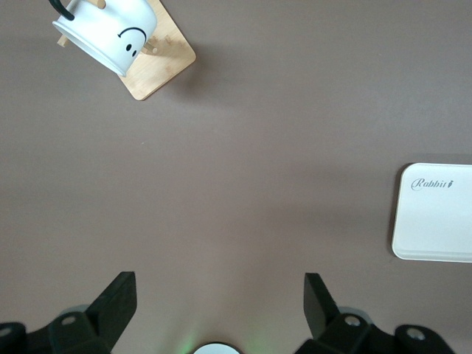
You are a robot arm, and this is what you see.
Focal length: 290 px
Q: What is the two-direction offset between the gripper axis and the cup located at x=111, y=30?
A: Move 13.5 cm left and 21.8 cm up.
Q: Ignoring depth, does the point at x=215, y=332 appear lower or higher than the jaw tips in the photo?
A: The point at x=215, y=332 is lower in the photo.
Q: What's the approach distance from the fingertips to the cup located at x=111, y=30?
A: 17.9 cm or so.
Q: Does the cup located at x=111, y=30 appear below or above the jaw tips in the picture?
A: The cup located at x=111, y=30 appears above the jaw tips in the picture.
